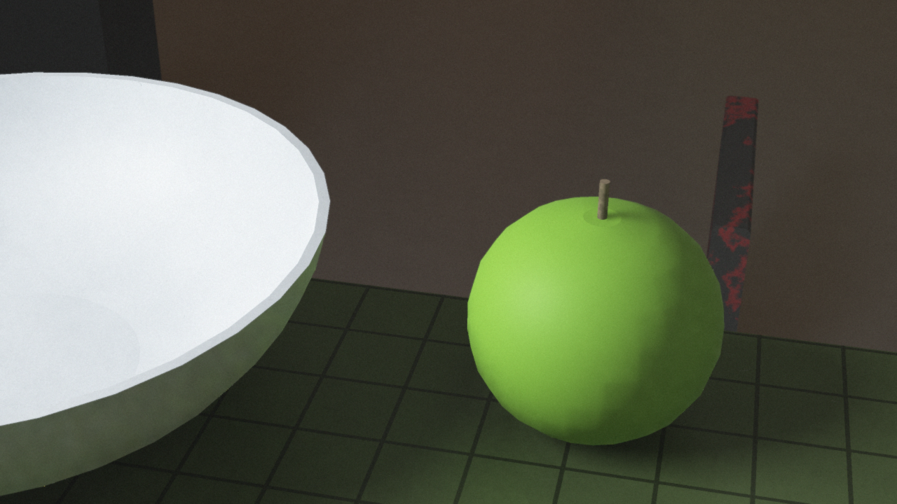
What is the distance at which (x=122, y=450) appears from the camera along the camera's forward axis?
0.305 metres

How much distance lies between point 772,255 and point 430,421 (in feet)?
5.559

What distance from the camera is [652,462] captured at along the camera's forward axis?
13.58 inches

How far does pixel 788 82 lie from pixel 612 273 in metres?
2.315

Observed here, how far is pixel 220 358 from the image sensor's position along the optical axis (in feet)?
0.991

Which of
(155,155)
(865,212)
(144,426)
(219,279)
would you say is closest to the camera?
(144,426)

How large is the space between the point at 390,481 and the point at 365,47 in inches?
93.73

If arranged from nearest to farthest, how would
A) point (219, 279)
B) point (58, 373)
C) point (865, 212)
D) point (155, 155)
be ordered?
point (58, 373)
point (219, 279)
point (155, 155)
point (865, 212)

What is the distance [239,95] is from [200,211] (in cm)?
209.3

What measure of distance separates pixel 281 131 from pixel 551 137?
194.8cm

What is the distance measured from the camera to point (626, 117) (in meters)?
2.392

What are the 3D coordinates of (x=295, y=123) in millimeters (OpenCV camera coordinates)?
(-273, -229, 2361)

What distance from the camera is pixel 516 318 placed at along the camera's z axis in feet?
1.056

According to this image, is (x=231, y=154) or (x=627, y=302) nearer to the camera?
(x=627, y=302)

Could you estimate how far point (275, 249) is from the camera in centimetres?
38.1

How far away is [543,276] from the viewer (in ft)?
1.052

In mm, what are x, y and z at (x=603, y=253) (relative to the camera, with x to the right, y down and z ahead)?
(38, 0, 320)

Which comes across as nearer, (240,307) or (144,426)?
(144,426)

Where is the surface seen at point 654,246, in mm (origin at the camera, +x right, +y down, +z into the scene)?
(50, -1, 324)

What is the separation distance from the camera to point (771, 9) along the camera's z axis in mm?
2861

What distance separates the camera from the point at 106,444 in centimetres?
29.4

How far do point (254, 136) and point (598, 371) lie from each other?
0.142 metres
